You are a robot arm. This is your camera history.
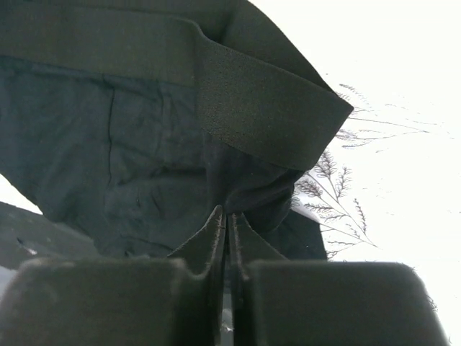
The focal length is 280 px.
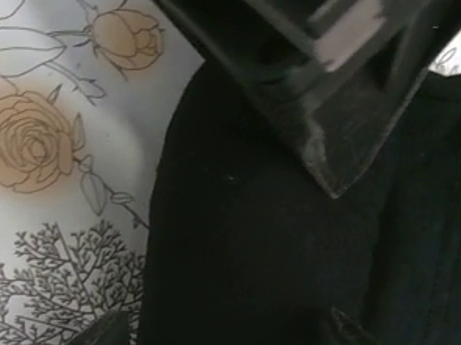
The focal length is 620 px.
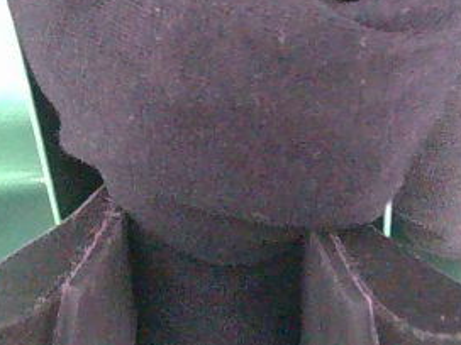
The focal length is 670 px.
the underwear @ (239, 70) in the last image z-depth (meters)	0.087
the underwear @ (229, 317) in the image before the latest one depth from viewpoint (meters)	0.156
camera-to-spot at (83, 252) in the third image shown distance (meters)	0.094
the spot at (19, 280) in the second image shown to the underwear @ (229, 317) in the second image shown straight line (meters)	0.061
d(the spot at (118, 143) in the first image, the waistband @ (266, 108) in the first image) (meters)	0.125
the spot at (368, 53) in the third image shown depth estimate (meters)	0.088
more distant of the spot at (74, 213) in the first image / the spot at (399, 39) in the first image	spot at (74, 213) in the first image
